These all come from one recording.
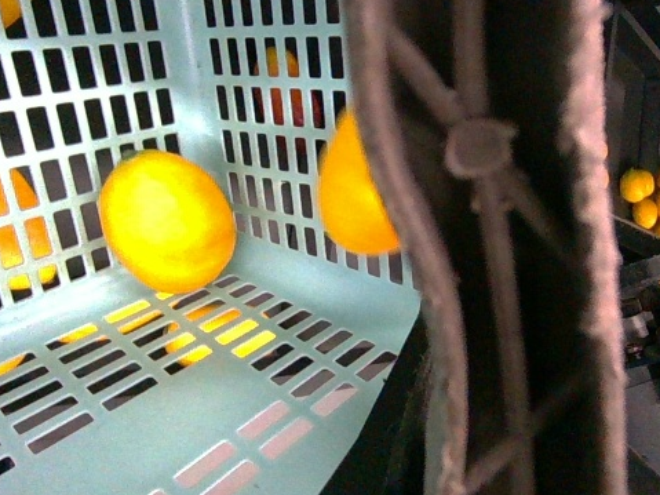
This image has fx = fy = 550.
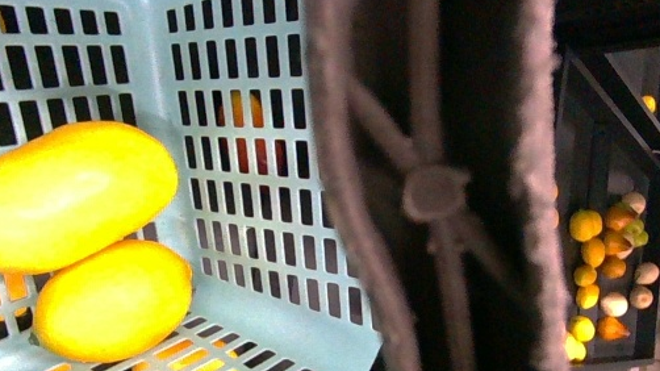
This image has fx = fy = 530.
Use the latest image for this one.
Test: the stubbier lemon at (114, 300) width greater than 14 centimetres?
no
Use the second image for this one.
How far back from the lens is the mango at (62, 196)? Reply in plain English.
23.7 centimetres or so.
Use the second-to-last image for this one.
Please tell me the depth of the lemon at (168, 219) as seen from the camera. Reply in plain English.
Approximately 29.0 centimetres.
